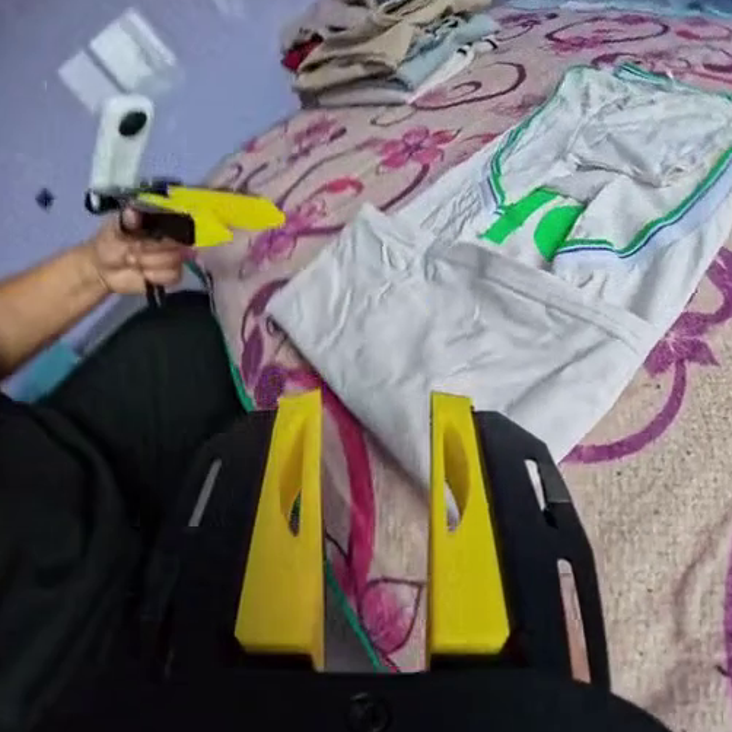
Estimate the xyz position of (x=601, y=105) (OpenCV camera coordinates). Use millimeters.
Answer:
(253, -291, 358)

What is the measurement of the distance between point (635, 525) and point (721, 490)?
0.161ft

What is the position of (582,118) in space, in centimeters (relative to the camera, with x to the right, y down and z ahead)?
(22.1, -26.2, 35.2)

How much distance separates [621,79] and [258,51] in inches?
94.33

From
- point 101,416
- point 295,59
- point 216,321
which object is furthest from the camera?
point 295,59

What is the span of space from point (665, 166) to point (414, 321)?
0.847 ft

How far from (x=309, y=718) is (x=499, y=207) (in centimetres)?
35.3

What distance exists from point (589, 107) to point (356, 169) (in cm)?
30.0

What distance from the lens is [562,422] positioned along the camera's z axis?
7.42 inches

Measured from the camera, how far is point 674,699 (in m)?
0.10

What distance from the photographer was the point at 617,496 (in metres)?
0.17

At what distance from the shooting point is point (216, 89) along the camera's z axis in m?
2.03

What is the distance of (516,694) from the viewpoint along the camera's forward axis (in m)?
0.04

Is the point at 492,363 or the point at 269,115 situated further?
the point at 269,115

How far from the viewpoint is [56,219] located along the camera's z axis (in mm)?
1971

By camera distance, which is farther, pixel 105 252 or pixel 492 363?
pixel 105 252

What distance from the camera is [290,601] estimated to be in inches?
2.44

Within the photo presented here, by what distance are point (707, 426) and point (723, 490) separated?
3.5cm

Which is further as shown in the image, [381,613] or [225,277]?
[225,277]

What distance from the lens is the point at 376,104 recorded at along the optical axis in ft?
2.25

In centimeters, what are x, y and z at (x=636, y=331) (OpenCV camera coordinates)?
(14.0, -2.0, 18.6)

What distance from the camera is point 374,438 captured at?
26.5 cm

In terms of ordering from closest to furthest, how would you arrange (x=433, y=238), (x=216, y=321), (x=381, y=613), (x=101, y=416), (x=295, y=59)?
(x=381, y=613), (x=433, y=238), (x=101, y=416), (x=216, y=321), (x=295, y=59)
